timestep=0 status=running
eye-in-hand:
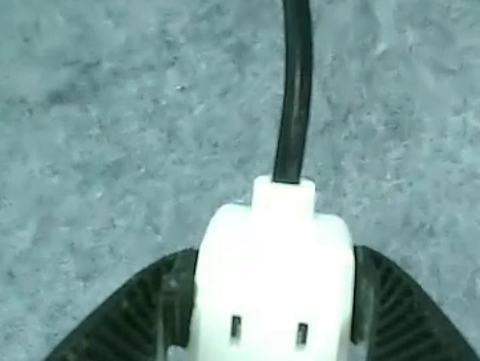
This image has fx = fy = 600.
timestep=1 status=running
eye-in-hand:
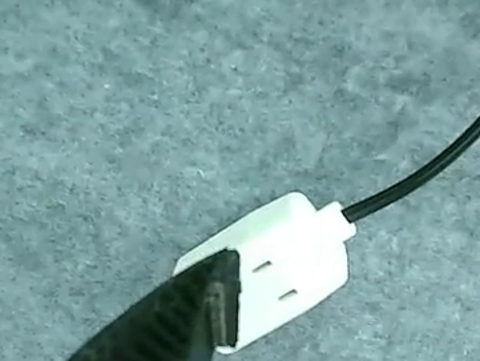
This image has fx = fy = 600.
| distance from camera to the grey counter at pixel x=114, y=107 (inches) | 7 |
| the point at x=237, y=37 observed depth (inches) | 7 |
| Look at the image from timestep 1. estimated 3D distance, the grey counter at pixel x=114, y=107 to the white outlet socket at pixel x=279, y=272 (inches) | 3 |
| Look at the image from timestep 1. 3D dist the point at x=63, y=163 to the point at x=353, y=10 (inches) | 4 |
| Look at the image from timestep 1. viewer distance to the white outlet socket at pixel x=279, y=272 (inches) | 7 |
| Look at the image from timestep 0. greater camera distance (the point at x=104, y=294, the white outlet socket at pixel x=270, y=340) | point at x=104, y=294 |
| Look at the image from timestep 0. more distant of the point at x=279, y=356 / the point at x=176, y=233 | point at x=176, y=233 |
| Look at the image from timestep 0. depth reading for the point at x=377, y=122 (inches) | 6 |
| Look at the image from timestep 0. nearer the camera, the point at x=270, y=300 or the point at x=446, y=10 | point at x=270, y=300 |
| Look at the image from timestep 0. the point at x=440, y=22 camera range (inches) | 6 |
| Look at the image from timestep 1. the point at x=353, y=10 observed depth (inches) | 6 |
